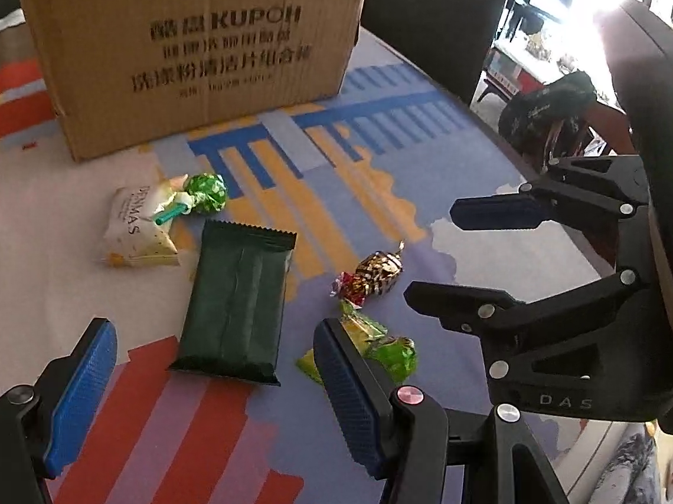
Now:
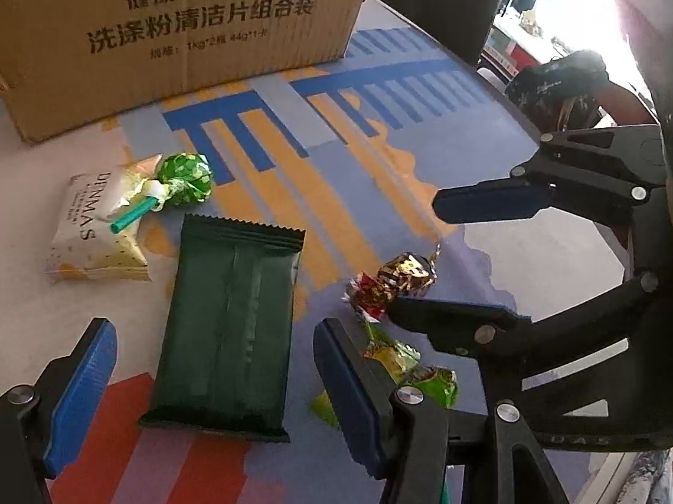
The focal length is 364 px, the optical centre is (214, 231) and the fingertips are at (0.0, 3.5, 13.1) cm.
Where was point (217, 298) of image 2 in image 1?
[228, 281]
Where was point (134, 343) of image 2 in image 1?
[164, 314]
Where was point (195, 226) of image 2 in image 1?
[213, 228]
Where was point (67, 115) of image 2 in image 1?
[111, 140]
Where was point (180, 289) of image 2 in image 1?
[200, 274]
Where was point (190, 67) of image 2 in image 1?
[210, 105]
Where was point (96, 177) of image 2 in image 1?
[138, 189]
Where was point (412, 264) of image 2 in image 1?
[382, 260]
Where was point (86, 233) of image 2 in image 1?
[132, 229]
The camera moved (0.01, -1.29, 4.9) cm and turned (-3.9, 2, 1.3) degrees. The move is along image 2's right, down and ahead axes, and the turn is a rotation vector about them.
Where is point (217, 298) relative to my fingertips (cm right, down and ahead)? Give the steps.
In image 1: (228, 281)
Lens distortion: small
Without the rotation = (228, 281) rotated by (3.9, -2, -1.3) degrees = (216, 256)
Parallax in y = 256 - 298 = -42 px
Pixels from centre = 256 - 231 = 25 px
Depth = (focal length * move down - pixels from centre * move ahead) / parallax = (364 * (-1.29) - 25 * 4.9) / (-42) = (-469.56 - 122.5) / (-42) = -592.06 / (-42) = 14.1 cm
Right of the camera = (x - centre x) * depth / focal length = (217 - 214) * 14.1 / 364 = 0.1 cm
Down from the camera = (y - centre y) * depth / focal length = (298 - 231) * 14.1 / 364 = 2.6 cm
Offset = (right, down, depth) - fingertips = (0.1, 2.6, 14.1) - (0.0, 3.5, 13.1) = (0.1, -0.9, 1.0) cm
Between the fingers? maybe
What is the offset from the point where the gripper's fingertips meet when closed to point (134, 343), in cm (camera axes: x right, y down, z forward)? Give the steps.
In image 1: (164, 314)
Lens distortion: small
Without the rotation = (164, 314) rotated by (3.9, -2, -1.3) degrees = (153, 290)
Parallax in y = 290 - 343 = -53 px
Pixels from centre = 290 - 231 = 59 px
Depth = (focal length * move down - pixels from centre * move ahead) / parallax = (364 * (-1.29) - 59 * 4.9) / (-53) = (-469.56 - 289.1) / (-53) = -758.66 / (-53) = 14.3 cm
Right of the camera ≈ -3.3 cm
Down from the camera ≈ 4.7 cm
Offset = (right, down, depth) - fingertips = (-3.3, 4.7, 14.3) - (0.0, 3.5, 13.1) = (-3.3, 1.2, 1.2) cm
Between the fingers? maybe
